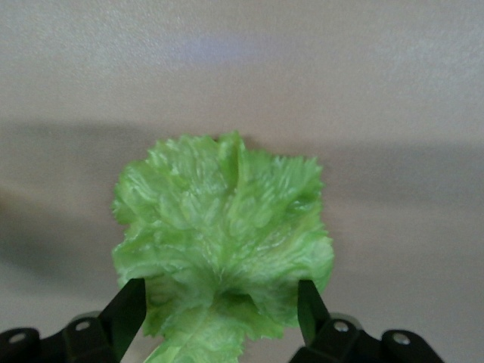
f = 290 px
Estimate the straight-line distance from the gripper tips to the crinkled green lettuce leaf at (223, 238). The crinkled green lettuce leaf at (223, 238) is 43 millimetres away.
